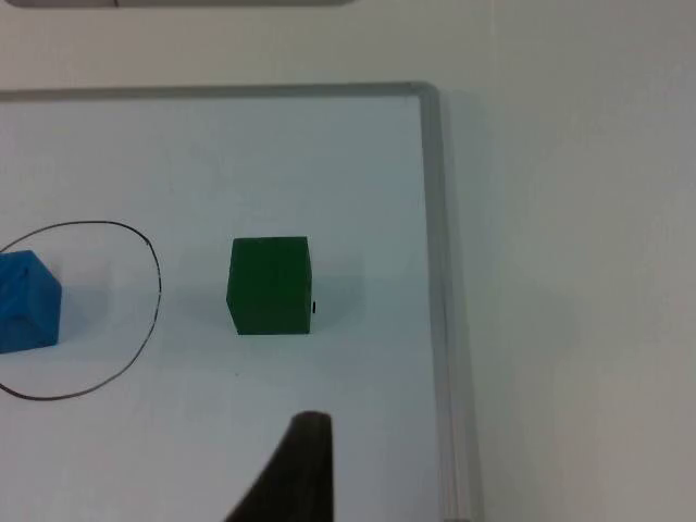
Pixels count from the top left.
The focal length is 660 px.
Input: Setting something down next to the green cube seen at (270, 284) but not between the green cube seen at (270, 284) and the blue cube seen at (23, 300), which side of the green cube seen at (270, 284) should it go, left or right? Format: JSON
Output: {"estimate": "right"}
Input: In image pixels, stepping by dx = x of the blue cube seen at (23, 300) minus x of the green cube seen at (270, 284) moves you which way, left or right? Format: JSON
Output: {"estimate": "left"}
